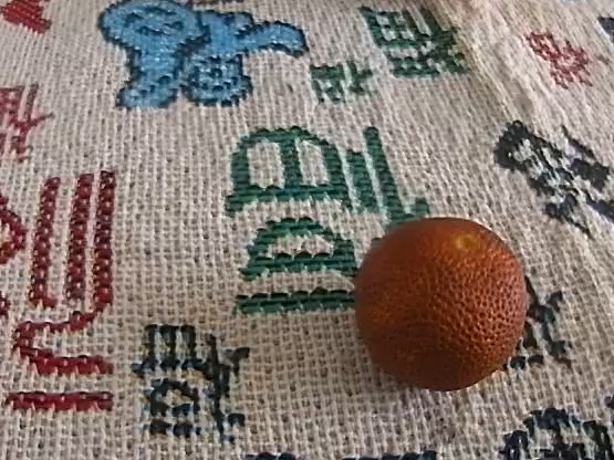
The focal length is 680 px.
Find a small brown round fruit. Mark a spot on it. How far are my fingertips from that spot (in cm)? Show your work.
Where the fingertips would meet: pixel (228, 452), depth ≈ 13.1 cm
Small brown round fruit: pixel (438, 286), depth ≈ 10.8 cm
Forward = object depth - fingertip depth = 10.8 - 13.1 = -2.3 cm
Right of the fingertips ≈ 3.4 cm
Down from the fingertips ≈ -3.3 cm
Straight-line distance = √(forward² + right² + down²) = √((-2.3)² + 3.4² + (-3.3)²) = 5.3 cm
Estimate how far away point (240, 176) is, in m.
0.157
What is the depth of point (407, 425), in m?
0.120
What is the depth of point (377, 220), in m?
0.150
